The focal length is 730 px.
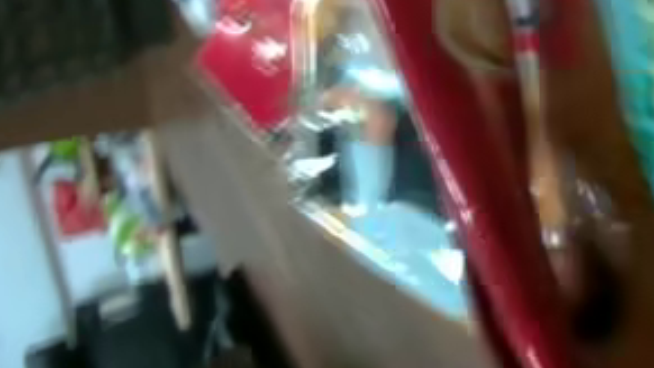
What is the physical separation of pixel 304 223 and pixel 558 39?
0.27 meters

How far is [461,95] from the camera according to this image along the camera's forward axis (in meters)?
0.10

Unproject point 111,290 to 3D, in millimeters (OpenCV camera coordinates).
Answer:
(-712, 353, 2698)

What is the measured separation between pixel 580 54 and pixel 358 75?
60 mm

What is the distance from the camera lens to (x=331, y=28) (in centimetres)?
15.4

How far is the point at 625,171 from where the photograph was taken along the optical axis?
0.10 meters

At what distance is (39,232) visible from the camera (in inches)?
103.18

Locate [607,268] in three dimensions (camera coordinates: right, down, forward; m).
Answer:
(0.039, 0.012, 0.099)

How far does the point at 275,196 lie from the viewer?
0.41m

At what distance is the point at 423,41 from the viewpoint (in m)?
0.10

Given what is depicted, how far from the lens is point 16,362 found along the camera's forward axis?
278.2 centimetres

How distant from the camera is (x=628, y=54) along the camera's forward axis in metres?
0.08

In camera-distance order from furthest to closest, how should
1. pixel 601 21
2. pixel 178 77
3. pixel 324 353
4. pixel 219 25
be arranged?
pixel 178 77 → pixel 324 353 → pixel 219 25 → pixel 601 21

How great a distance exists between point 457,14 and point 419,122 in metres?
0.02

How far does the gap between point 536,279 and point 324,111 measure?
8.0cm

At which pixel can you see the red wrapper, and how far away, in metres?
(468, 115), 0.099 metres

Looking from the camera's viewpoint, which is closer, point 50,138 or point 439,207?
point 439,207

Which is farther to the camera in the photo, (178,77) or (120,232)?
(120,232)
